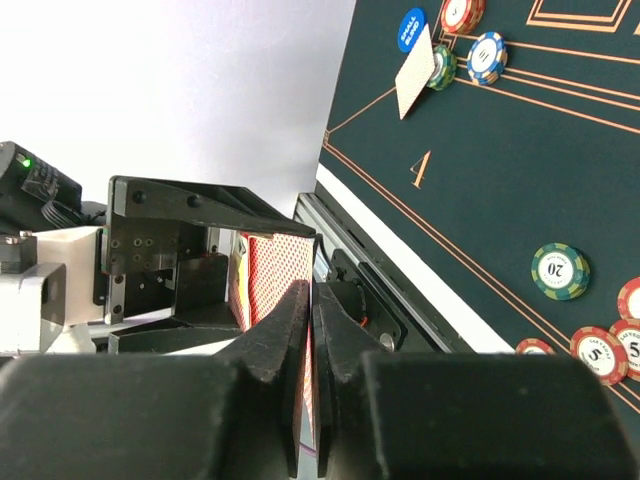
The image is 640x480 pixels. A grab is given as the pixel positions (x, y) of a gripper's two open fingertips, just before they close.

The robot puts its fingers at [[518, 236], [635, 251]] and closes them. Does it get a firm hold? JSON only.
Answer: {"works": false, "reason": "slips"}

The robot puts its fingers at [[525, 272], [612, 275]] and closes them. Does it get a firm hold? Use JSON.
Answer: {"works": true}

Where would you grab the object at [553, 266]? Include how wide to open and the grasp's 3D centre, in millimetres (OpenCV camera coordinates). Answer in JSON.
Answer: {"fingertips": [[560, 230], [569, 313]], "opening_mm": 63, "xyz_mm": [187, 25, 295]}

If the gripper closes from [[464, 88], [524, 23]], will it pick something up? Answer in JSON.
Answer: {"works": true}

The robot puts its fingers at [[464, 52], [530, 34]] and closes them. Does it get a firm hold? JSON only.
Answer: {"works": true}

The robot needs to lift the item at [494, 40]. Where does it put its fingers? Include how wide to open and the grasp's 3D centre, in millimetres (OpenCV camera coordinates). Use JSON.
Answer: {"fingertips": [[476, 95], [508, 21]], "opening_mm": 65, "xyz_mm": [160, -164, 359]}

